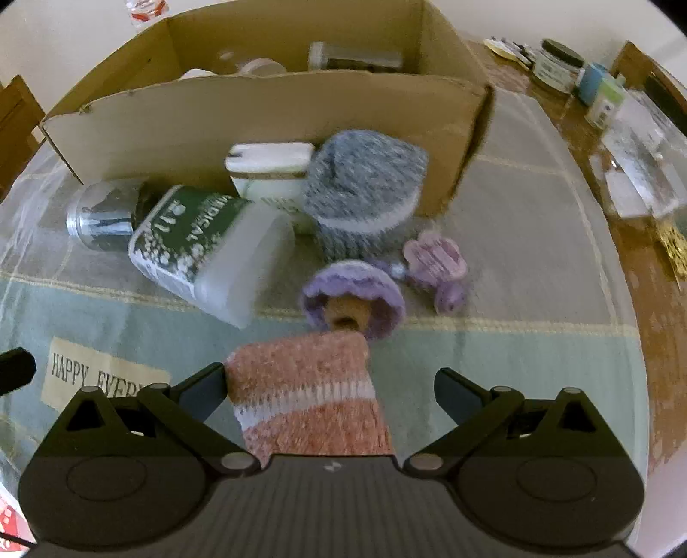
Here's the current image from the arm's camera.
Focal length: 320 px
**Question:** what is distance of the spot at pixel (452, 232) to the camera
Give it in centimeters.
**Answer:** Close to 20.1 centimeters.

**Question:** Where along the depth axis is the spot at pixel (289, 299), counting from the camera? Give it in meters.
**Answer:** The spot at pixel (289, 299) sits about 0.181 meters away.

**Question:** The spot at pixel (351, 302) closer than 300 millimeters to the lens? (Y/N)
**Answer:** Y

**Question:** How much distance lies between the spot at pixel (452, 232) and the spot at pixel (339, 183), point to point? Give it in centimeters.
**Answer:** Best guess: 10.0 centimeters.

